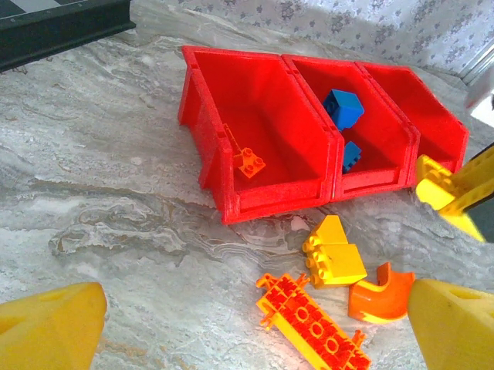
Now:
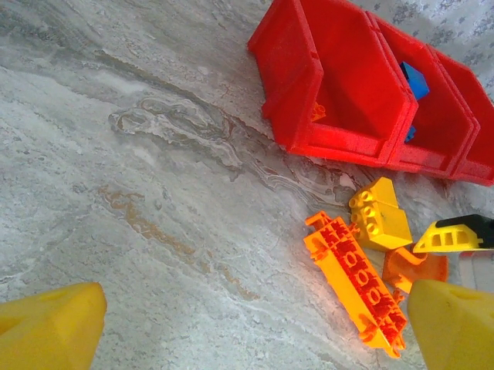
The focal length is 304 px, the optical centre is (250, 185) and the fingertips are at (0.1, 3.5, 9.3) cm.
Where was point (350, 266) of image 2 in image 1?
[302, 322]
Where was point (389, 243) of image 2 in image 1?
[345, 281]
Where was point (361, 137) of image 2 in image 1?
[296, 185]
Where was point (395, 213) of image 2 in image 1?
[345, 250]
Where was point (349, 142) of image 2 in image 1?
[284, 194]
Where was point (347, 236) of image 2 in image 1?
[296, 290]
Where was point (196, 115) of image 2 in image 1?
[134, 210]
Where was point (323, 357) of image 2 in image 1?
out of view
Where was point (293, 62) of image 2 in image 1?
[210, 139]
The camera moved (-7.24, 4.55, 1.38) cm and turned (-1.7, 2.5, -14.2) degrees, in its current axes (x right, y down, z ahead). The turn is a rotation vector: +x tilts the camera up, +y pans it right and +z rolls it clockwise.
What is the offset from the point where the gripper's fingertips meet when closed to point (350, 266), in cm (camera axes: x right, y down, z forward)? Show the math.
Match in image 1: (302, 322)
Lens distortion: small
With the camera's turn undone = (302, 322) rotated by (1.7, -2.5, 14.2) degrees = (255, 318)
Disparity in x = 255 - 350 = -95 px
Pixels from centre = 255 - 250 = 5 px
Depth = (focal length × move right - pixels from centre × move ahead) / disparity = (304 × (-7.24) - 5 × 1.38) / (-95) = (-2200.96 - 6.9) / (-95) = -2207.86 / (-95) = 23.2 cm
Right of the camera = (x - centre x) × depth / focal length = (350 - 250) × 23.2 / 304 = 7.6 cm
Down from the camera = (y - centre y) × depth / focal length = (266 - 185) × 23.2 / 304 = 6.2 cm
From the fingertips = (right, down, depth) - fingertips = (7.6, 6.2, 23.2) - (0.1, 3.5, 9.3) = (7.5, 2.7, 13.9) cm
Is that point where the fingertips would close? no
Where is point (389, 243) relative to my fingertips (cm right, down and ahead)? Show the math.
Match in image 1: (345, 281)
Lens distortion: small
With the camera's turn undone = (345, 281) rotated by (1.7, -2.5, 14.2) degrees = (305, 289)
Disparity in x = 305 - 389 = -84 px
Pixels from centre = 305 - 250 = 55 px
Depth = (focal length × move right - pixels from centre × move ahead) / disparity = (304 × (-7.24) - 55 × 1.38) / (-84) = (-2200.96 - 75.9) / (-84) = -2276.86 / (-84) = 27.1 cm
Right of the camera = (x - centre x) × depth / focal length = (389 - 250) × 27.1 / 304 = 12.4 cm
Down from the camera = (y - centre y) × depth / focal length = (243 - 185) × 27.1 / 304 = 5.2 cm
From the fingertips = (right, down, depth) - fingertips = (12.4, 5.2, 27.1) - (0.1, 3.5, 9.3) = (12.3, 1.7, 17.8) cm
Is that point where the fingertips would close? no
